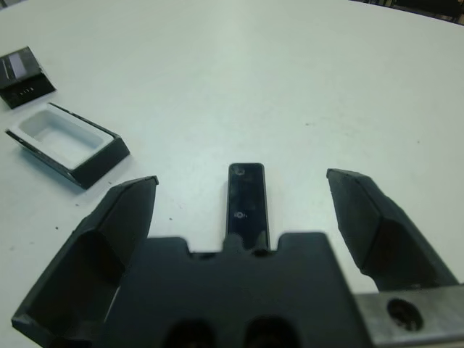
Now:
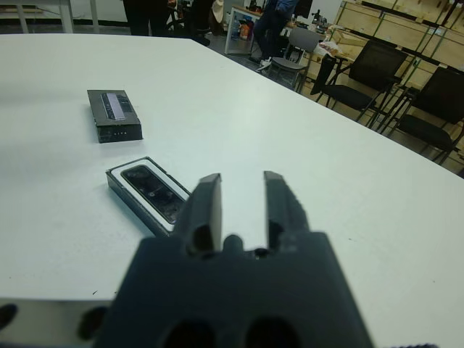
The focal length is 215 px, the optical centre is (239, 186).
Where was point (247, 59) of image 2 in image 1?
out of view
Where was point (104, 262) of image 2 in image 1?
[21, 219]
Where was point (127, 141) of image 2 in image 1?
[40, 97]
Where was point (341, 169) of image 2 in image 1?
[300, 50]
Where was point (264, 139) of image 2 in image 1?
[202, 45]
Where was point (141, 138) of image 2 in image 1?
[52, 89]
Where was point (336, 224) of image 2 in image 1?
[290, 112]
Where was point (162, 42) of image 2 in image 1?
out of view
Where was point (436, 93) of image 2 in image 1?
out of view
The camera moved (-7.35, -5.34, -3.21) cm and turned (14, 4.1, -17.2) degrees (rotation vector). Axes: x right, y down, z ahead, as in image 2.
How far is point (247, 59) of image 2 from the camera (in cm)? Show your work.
Same point in image 1: out of view, so can't triangulate
Depth by eye ≈ 345.6 cm
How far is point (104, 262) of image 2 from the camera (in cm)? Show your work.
Same point in image 1: (21, 219)
Lens distortion: too large to triangulate
Depth by eye ≈ 17.7 cm
